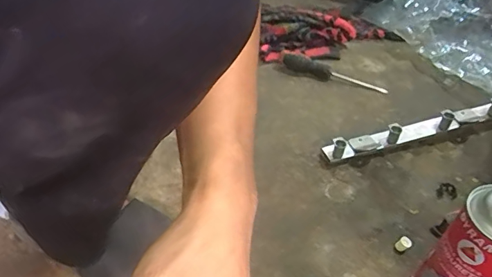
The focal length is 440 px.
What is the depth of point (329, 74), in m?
0.744
